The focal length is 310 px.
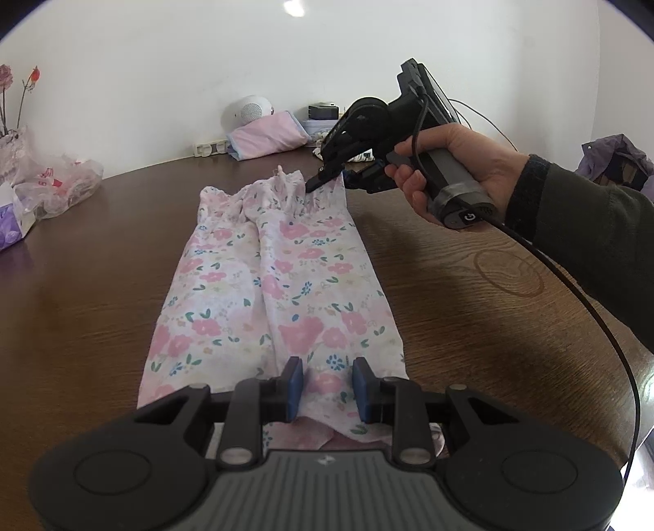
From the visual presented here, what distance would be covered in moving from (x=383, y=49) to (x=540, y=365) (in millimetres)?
774

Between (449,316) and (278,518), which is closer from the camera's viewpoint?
(278,518)

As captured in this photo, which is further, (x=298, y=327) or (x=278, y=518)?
(x=298, y=327)

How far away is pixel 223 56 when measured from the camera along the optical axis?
511mm

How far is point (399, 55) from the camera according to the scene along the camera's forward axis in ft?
1.897

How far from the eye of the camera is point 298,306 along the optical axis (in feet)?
0.621

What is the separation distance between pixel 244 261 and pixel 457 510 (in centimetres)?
21.7

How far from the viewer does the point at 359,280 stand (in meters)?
0.211

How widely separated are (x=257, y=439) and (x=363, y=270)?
0.552 ft

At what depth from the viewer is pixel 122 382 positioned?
16.3cm

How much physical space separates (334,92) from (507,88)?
565mm

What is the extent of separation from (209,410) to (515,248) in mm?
341

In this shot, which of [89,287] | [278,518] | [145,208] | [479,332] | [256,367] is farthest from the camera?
[145,208]

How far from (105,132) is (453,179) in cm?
80.4

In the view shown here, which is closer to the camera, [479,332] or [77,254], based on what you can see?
[479,332]

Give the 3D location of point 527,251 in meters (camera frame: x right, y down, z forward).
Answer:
(0.232, -0.052, 0.295)

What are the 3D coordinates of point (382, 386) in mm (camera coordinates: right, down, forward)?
(20, 32, 104)

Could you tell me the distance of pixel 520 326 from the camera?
204mm

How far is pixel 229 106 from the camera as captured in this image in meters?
0.597

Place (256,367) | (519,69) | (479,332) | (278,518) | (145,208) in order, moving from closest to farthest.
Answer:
1. (278,518)
2. (256,367)
3. (479,332)
4. (145,208)
5. (519,69)

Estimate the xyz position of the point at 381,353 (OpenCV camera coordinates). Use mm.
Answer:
(31, 32, 167)

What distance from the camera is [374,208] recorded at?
0.359 meters

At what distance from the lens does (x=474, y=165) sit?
0.203m
